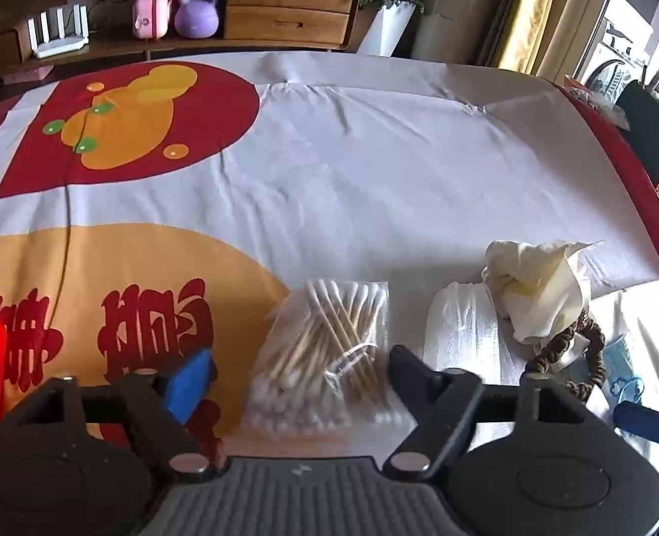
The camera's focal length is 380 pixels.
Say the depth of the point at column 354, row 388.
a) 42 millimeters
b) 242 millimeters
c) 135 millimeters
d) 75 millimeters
c
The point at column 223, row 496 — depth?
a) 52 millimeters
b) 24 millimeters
a
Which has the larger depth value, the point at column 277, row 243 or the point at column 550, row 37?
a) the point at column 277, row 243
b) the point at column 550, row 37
b
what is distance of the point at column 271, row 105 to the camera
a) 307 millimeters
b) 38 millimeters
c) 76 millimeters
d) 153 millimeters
a
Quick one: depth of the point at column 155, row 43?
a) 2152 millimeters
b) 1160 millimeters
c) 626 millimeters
b
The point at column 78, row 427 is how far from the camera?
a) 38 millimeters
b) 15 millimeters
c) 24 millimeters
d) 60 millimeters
d
